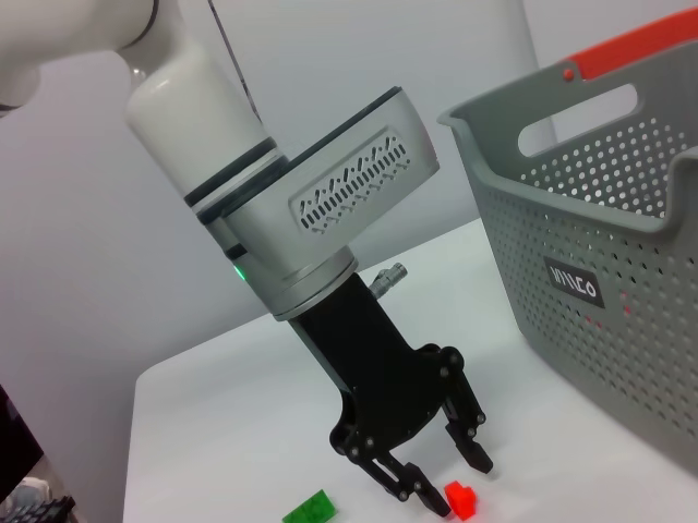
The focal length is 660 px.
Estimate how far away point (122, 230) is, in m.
0.787
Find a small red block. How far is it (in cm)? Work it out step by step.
Location: (461, 499)
Edges: (451, 505), (474, 493)
Size in the image = sqrt((474 - 451)^2 + (505 - 493)^2) = 26 px
Physical size ≈ 1.6 cm
Depth = focal length * physical size / size in the image = 660 * 1.6 / 26 = 40.6 cm
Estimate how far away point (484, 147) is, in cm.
53.5
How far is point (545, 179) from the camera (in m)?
0.561
